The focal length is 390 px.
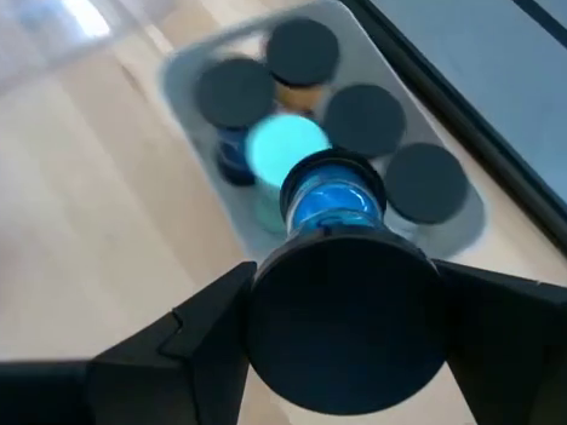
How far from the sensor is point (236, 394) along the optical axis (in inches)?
3.31

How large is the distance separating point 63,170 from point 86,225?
51mm

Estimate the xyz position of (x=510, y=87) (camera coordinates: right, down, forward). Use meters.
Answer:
(0.805, -0.442, 1.343)

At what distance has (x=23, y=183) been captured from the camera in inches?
12.31

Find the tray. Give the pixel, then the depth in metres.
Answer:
[182,81], 0.265 metres

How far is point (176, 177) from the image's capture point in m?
0.315

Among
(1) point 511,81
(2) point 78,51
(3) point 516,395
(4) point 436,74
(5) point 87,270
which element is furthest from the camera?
(1) point 511,81

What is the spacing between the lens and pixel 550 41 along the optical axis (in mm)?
1412

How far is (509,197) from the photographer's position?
0.311 meters

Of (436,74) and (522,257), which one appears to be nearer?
(522,257)

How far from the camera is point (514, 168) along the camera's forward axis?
0.300 m

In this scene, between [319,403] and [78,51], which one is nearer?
[319,403]

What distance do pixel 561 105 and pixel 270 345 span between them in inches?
64.16

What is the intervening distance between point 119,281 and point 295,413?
0.154 meters

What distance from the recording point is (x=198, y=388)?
2.50 inches

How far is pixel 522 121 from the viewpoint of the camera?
1.304 meters

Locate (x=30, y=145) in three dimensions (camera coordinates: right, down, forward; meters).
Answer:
(-0.198, -0.052, 0.322)

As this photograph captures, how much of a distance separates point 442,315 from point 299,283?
33mm
